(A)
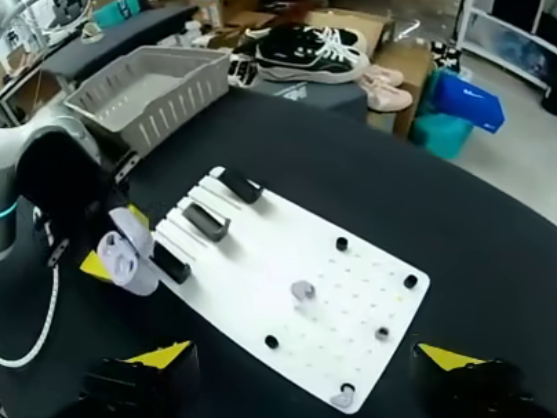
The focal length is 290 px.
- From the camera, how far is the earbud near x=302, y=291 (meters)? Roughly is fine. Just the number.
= 0.24
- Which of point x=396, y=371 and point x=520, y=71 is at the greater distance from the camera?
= point x=520, y=71
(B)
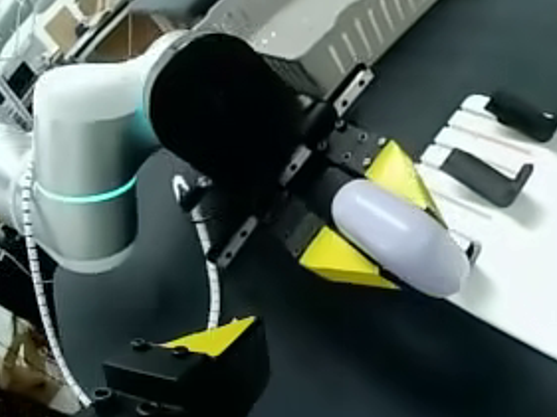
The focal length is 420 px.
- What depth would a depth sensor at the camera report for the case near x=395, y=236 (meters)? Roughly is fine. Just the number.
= 0.13
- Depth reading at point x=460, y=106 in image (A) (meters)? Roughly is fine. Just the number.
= 1.03
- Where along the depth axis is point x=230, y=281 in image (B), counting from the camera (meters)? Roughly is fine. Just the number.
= 0.38
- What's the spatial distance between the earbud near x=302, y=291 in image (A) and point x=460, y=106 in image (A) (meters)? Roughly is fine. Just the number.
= 1.22
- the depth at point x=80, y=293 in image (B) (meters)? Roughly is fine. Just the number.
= 0.56
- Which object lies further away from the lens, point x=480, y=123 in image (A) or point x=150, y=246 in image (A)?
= point x=480, y=123 in image (A)
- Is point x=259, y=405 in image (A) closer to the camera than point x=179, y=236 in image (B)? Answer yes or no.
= Yes.
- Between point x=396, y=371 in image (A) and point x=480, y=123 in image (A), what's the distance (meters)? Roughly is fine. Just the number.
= 1.27
